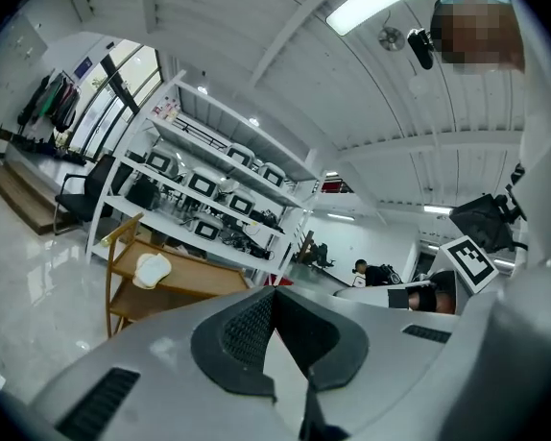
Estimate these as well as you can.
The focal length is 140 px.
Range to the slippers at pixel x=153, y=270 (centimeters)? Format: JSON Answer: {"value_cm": 42.4}
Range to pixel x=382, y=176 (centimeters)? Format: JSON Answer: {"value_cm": 250.8}
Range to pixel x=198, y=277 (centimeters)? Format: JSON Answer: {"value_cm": 62.9}
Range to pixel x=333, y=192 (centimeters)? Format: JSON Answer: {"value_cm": 494.0}
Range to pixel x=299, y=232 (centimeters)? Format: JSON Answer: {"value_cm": 170.7}
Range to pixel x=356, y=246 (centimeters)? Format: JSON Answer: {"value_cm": 458.7}
